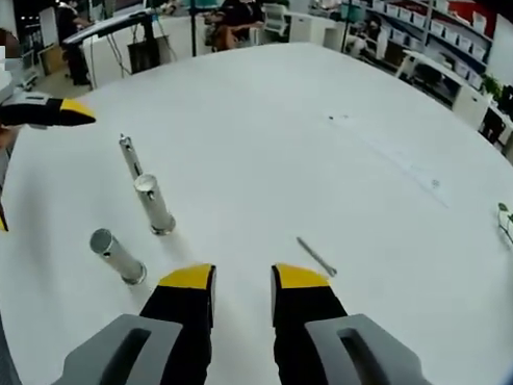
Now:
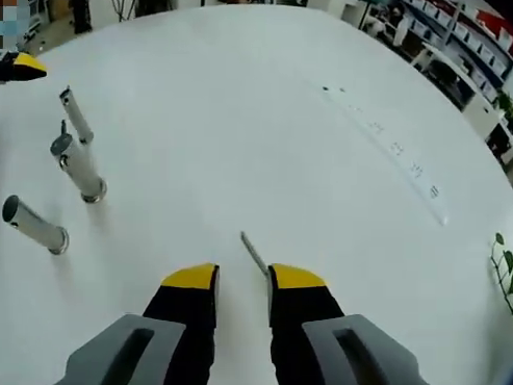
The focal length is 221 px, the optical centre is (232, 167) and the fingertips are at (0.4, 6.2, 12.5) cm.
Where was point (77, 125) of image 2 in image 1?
[134, 169]
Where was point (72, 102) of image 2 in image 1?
[132, 149]
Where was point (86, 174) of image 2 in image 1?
[162, 208]
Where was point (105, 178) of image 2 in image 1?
[171, 213]
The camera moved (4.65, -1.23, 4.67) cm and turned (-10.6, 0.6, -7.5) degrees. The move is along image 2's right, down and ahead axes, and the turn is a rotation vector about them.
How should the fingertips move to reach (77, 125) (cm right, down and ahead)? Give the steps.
Same point in image 1: (134, 169)
Lens distortion: too large to triangulate
Depth by eye ~ 18.2 cm
Right of the camera ~ -15.9 cm
Down from the camera ~ -4.3 cm
Offset = (right, down, depth) - fingertips = (-15.9, -4.3, 18.2) - (0.4, 6.2, 12.5) = (-16.3, -10.5, 5.7) cm
If I closed now, would that point be between the fingertips? no
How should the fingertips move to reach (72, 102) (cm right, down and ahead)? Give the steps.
Same point in image 1: (132, 149)
Lens distortion: too large to triangulate
Depth by eye ~ 16.2 cm
Right of the camera ~ -15.2 cm
Down from the camera ~ -6.2 cm
Offset = (right, down, depth) - fingertips = (-15.2, -6.2, 16.2) - (0.4, 6.2, 12.5) = (-15.6, -12.4, 3.7) cm
If I closed now, would that point be between the fingertips? no
